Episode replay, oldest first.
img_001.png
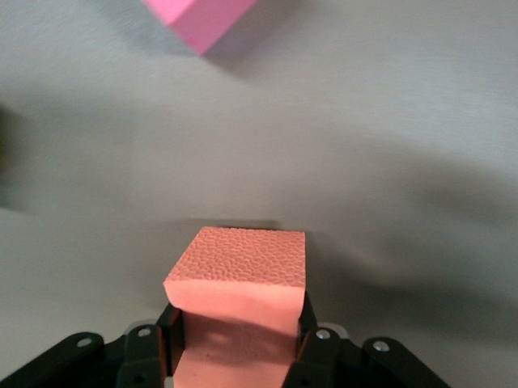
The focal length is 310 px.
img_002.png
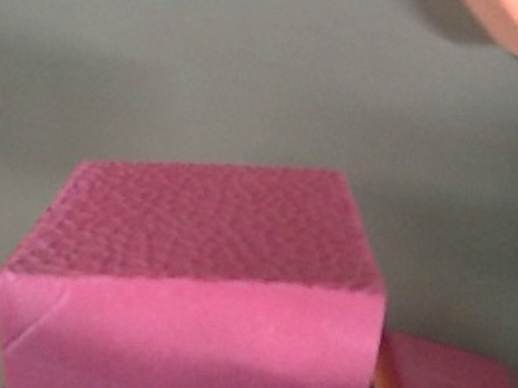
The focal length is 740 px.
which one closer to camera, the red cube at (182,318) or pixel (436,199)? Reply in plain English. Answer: The red cube at (182,318) is closer to the camera.
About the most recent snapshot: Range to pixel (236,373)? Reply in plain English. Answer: About 0.119 metres.
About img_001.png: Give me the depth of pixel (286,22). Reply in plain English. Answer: Its depth is about 0.173 metres.
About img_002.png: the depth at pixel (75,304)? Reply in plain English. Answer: 0.114 metres from the camera.
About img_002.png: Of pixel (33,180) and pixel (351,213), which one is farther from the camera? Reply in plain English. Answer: The farther one is pixel (33,180).
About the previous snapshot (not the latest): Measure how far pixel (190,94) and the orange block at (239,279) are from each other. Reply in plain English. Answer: roughly 0.115 metres
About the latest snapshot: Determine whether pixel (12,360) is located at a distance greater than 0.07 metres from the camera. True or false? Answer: true
